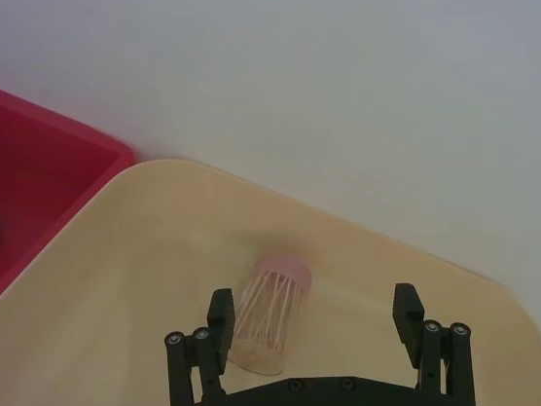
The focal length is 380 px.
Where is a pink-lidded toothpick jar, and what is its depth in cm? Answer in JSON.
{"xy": [274, 292], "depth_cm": 28.3}
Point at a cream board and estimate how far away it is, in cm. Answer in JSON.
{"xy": [175, 231], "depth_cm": 32.2}
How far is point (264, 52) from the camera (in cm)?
22.8
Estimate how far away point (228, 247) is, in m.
0.329
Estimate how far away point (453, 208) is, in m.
0.267
